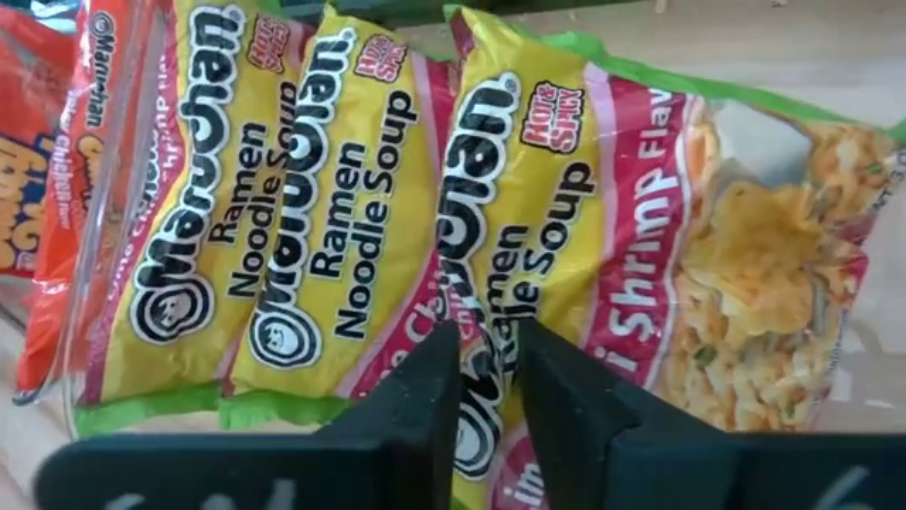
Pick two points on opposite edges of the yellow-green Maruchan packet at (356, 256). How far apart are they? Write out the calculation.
Actual span ≈ 9.7 cm
Opposite edges: (318, 420), (406, 46)
Apparent span = √((406 − 318)² + (420 − 46)²) = 384 px
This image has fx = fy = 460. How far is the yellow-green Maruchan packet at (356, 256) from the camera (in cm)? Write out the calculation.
Distance from the camera = focal length × actual span ÷ apparent span = 460 × 9.7 ÷ 384 = 11.6 cm
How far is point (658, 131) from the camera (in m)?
0.10
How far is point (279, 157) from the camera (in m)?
0.13
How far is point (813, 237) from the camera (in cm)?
9.3
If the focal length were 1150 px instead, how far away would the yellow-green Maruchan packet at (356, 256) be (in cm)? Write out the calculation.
Distance from the camera = focal length × actual span ÷ apparent span = 1150 × 9.7 ÷ 384 = 29.0 cm
